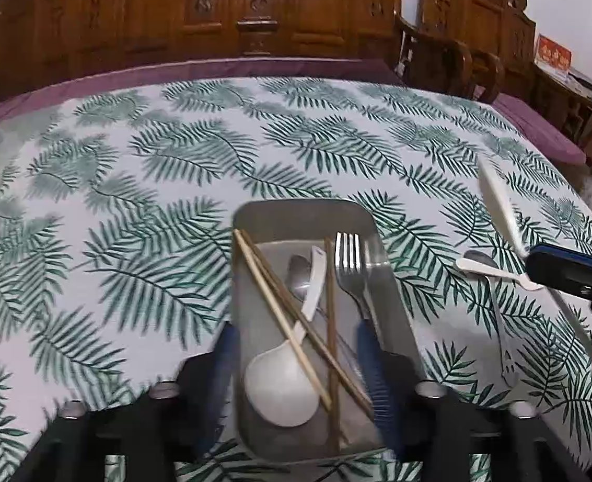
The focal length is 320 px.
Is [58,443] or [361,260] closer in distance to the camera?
[58,443]

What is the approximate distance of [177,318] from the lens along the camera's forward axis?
0.256 metres

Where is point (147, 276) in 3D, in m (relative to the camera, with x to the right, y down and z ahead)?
(-0.142, 0.033, 0.283)

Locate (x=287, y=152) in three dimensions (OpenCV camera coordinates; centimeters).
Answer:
(-1.3, -12.5, 43.9)

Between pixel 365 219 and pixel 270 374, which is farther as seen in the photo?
pixel 365 219

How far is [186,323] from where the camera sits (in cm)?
25.4

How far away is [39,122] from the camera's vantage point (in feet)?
1.698

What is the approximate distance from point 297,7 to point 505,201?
129.4cm

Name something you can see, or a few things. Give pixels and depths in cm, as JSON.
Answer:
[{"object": "tray", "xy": [396, 305], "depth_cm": 25.1}]

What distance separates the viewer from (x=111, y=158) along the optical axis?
0.412m

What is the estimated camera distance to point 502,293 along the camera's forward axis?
29.6 centimetres

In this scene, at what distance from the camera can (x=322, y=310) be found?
0.260m

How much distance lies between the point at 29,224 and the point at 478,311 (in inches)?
21.37

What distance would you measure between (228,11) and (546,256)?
4.438ft

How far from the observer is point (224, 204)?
35.6cm

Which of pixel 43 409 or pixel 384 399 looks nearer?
pixel 384 399

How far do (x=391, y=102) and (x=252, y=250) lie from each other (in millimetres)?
518

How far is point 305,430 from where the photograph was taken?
0.630 feet
